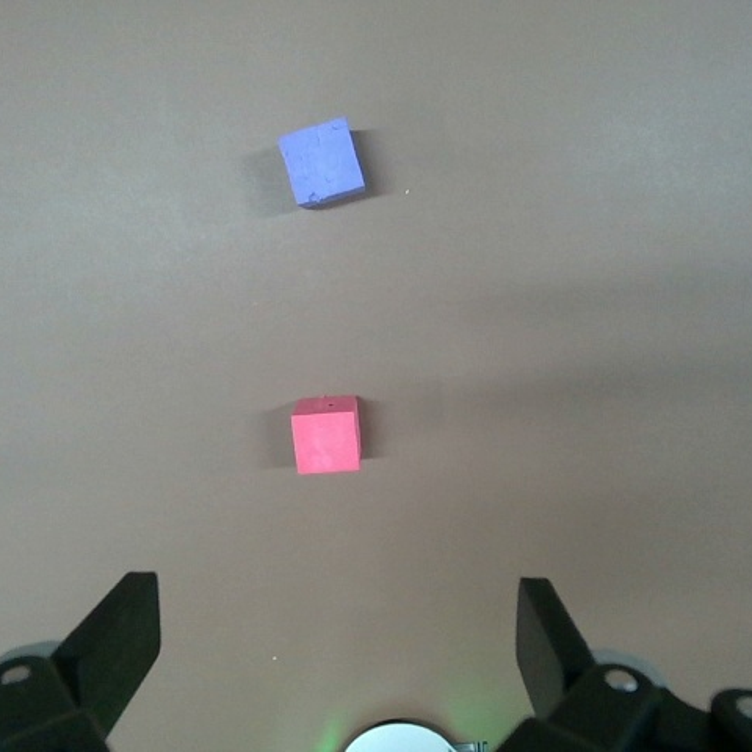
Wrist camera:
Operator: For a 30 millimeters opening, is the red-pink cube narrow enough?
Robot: no
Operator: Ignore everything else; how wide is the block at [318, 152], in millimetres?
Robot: 61 millimeters
